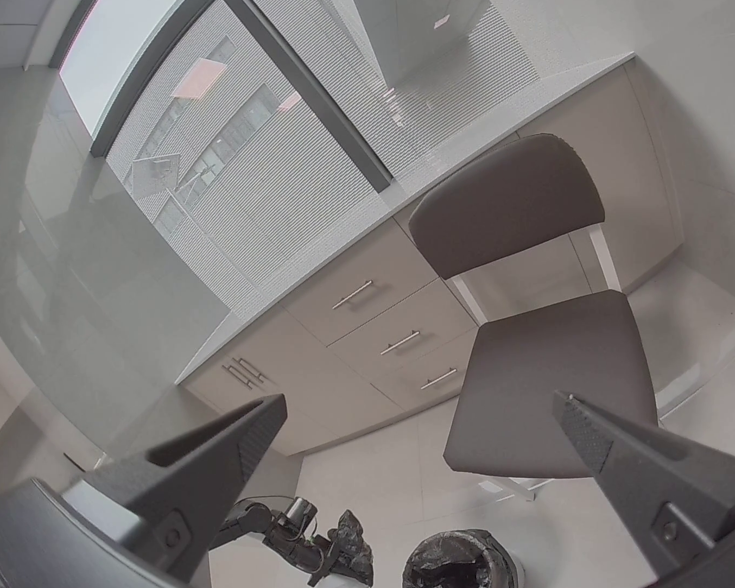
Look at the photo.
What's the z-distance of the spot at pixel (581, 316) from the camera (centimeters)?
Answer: Approx. 47 centimeters
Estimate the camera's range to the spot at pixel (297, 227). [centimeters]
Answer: Approx. 126 centimeters
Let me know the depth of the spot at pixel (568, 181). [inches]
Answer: Approx. 15 inches
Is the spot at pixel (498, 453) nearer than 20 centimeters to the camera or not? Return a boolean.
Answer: False
